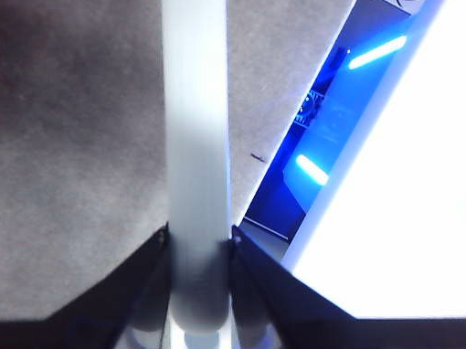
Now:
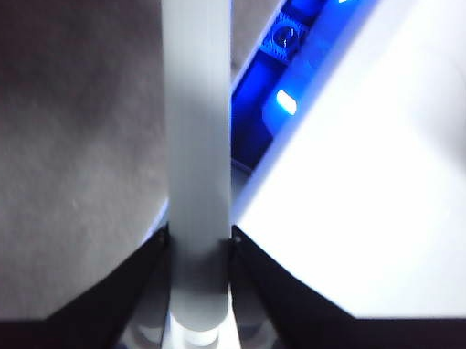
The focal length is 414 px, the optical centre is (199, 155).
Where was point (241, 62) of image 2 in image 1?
[268, 154]
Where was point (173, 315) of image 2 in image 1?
moved
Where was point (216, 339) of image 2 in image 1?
moved
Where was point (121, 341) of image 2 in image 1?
on the gripper
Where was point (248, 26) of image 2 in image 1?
[272, 123]
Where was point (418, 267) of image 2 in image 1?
hidden
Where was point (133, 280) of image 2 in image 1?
on the gripper
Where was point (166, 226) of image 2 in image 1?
on the gripper
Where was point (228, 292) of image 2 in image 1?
moved
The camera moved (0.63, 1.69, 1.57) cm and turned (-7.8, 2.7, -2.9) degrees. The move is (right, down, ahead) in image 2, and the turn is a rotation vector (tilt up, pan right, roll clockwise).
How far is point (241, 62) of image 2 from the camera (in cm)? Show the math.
Same point in image 1: (268, 154)
Lens distortion: small
Corrected for the turn = (268, 154) rotated by (7.8, -2.7, 2.9) degrees = (250, 101)
Parallax in y = 101 - 62 = 39 px
Pixels from centre = 101 - 155 = -54 px
Depth = (focal length * move down - pixels from centre * move ahead) / parallax = (414 * 1.69 - (-54) * 1.57) / 39 = (699.66 - (-84.78)) / 39 = 784.44 / 39 = 20.1 cm
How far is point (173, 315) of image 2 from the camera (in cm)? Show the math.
Same point in image 1: it moved, so can't triangulate
Depth by eye: about 11.9 cm
